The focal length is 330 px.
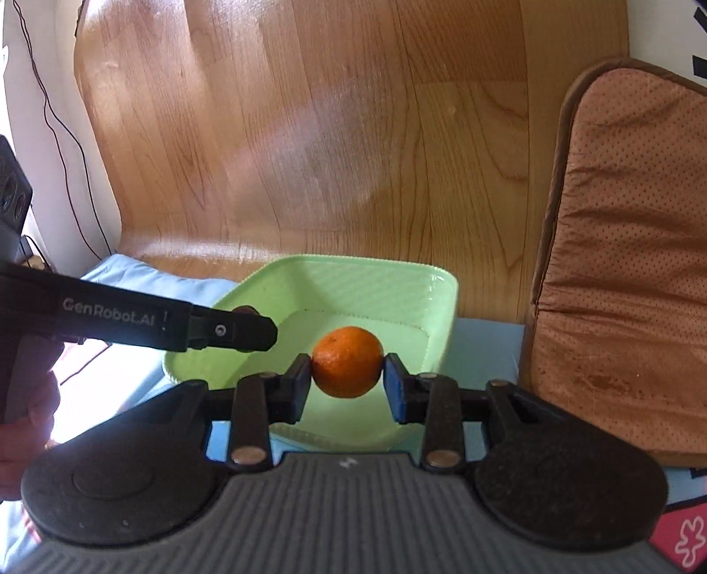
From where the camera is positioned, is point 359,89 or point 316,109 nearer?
point 359,89

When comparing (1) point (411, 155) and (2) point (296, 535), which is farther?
(1) point (411, 155)

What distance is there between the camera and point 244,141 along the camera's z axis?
324 millimetres

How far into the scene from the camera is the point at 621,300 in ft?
0.707

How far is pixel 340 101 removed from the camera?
254 millimetres

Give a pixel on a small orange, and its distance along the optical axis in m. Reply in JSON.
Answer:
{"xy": [347, 361], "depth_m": 0.128}

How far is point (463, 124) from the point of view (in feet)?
0.750

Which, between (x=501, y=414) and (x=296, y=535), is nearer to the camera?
(x=296, y=535)

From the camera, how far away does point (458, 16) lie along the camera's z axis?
0.167 meters

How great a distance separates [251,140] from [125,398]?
28.2 centimetres

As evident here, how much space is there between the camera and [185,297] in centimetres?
36.1

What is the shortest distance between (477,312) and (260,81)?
0.991 feet

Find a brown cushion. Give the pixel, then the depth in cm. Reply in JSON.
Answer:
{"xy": [619, 274], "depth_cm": 20.8}

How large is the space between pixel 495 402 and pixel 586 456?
1.25 inches

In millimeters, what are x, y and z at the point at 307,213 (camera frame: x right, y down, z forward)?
(-40, -76, 352)

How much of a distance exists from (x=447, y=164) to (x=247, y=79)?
0.211m

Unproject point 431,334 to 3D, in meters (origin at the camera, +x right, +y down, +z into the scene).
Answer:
(0.068, 0.040, 0.252)

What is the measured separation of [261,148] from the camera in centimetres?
31.9

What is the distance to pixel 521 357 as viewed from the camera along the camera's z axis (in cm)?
22.7
